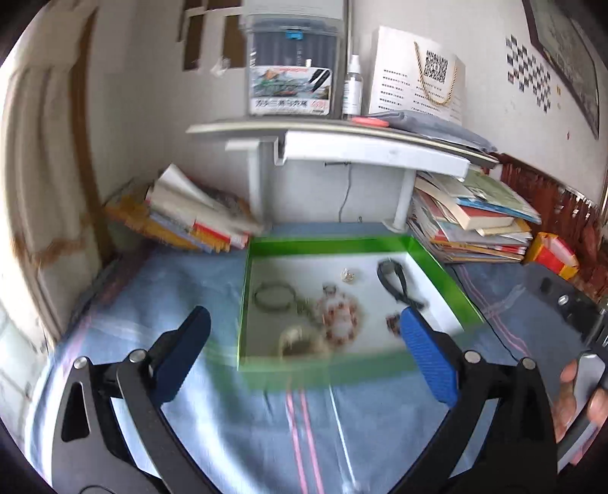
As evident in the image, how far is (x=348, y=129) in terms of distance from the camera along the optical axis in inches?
8.89

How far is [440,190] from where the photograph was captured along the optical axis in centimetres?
40.1

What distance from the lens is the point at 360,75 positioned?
315 millimetres

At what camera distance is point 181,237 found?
0.395 metres

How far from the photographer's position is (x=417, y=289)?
0.346 meters

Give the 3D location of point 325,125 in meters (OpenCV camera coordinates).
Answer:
(0.022, -0.121, 0.224)

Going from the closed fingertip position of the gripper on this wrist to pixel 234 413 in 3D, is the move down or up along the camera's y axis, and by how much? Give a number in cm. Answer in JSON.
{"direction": "down", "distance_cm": 14.0}

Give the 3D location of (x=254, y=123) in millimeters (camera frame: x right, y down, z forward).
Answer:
(-51, -123, 218)

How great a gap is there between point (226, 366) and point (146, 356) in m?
0.202

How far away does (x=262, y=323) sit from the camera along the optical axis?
29.3 centimetres

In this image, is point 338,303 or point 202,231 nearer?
point 338,303

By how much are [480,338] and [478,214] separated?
8.65 inches

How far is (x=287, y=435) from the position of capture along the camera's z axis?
0.169m

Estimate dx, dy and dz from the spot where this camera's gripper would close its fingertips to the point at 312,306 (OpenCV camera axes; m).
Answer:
(0.012, 0.059, 0.194)

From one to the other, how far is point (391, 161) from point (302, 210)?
0.349 meters

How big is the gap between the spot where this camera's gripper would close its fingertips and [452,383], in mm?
91

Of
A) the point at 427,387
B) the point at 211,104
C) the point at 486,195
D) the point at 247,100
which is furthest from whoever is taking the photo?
the point at 211,104

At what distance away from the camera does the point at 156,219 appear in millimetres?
370

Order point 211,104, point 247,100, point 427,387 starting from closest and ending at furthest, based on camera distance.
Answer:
point 427,387, point 247,100, point 211,104

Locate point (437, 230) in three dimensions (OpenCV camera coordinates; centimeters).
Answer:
(27.3, -2.3, 42.1)

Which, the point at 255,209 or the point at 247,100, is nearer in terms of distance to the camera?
the point at 247,100

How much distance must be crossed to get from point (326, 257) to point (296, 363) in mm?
210

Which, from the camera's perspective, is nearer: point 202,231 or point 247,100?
point 247,100

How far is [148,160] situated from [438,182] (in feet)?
2.072

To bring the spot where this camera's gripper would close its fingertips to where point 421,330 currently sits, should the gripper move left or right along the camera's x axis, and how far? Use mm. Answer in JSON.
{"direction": "right", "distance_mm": 51}

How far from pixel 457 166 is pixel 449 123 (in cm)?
10.2

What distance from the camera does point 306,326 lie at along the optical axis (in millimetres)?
294
